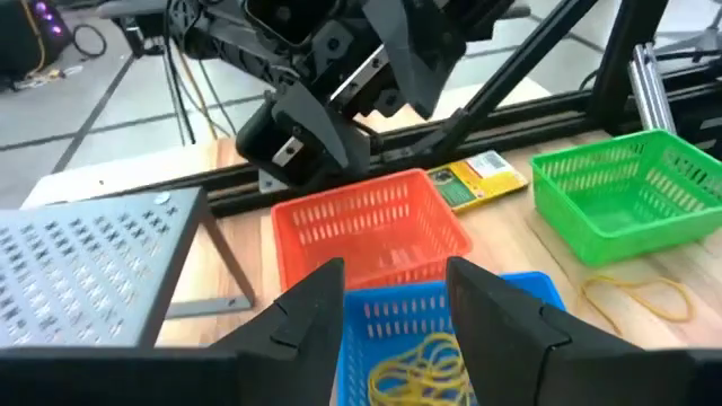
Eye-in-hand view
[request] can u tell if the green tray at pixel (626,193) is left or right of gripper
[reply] Right.
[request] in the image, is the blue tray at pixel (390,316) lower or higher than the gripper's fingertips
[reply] Lower.
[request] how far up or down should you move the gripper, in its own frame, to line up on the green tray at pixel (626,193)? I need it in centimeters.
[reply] 6.6cm down.
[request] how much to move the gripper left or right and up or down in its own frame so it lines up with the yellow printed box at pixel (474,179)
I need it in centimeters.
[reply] 11.4cm right, 5.8cm down.
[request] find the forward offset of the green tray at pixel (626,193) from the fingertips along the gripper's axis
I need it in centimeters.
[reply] About 28.1cm.
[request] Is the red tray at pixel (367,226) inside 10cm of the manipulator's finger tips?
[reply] Nope.
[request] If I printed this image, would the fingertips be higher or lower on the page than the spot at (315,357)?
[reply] Higher.
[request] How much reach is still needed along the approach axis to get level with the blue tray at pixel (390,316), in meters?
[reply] About 0.137m.
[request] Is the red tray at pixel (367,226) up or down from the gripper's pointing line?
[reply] Down.
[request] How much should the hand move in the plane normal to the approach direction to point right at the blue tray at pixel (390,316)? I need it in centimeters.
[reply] 1.0cm right, 11.9cm down.
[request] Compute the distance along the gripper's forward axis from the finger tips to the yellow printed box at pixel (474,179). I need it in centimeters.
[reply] About 30.5cm.
